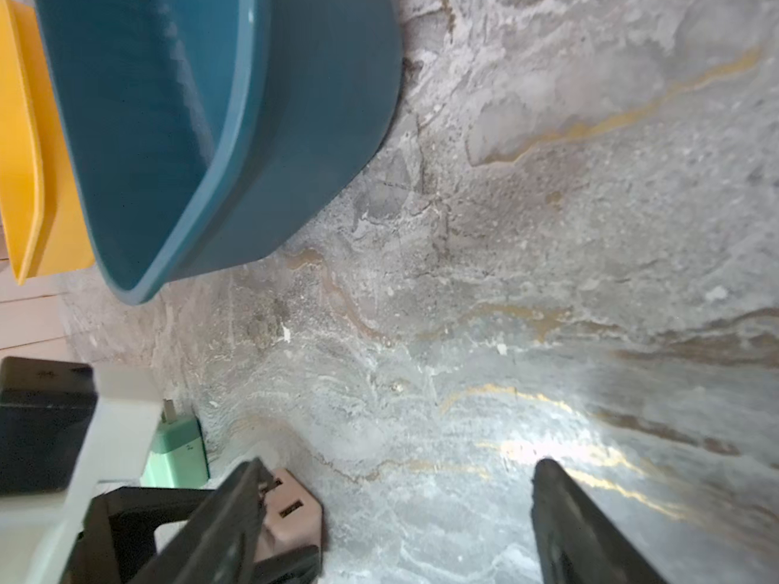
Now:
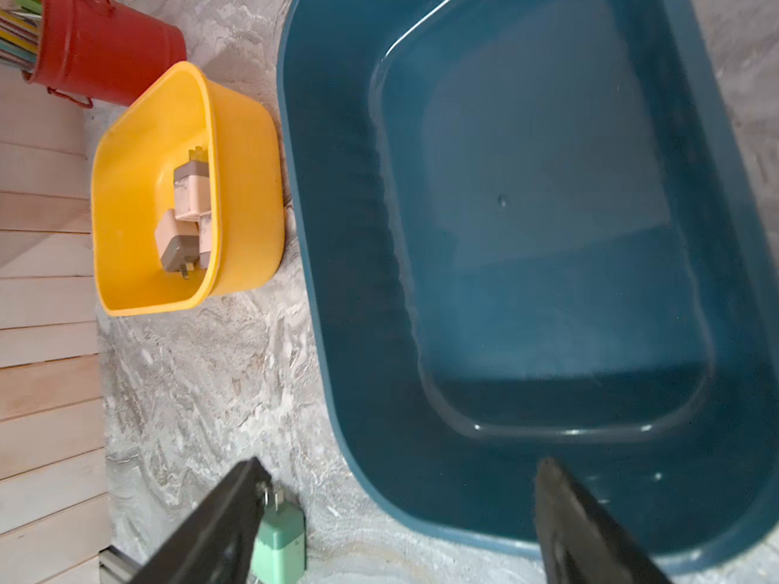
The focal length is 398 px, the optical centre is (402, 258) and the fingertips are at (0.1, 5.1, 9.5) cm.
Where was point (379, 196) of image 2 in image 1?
[158, 32]
